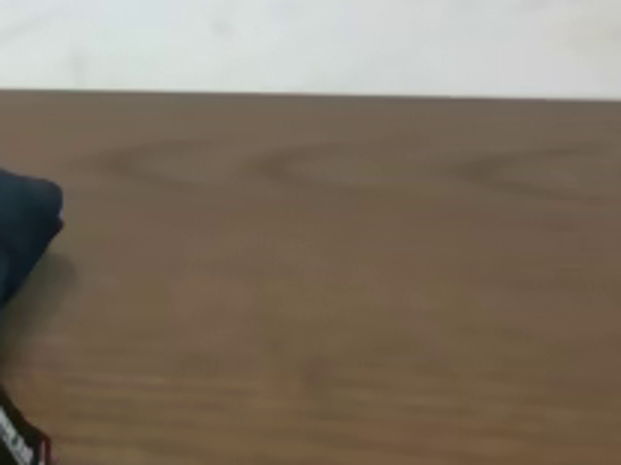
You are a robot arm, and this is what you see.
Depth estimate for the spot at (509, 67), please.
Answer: 0.622 m
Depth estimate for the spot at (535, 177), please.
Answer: 0.545 m
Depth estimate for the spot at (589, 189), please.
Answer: 0.536 m
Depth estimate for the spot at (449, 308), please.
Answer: 0.431 m
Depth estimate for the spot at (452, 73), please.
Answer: 0.620 m
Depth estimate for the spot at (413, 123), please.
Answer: 0.591 m
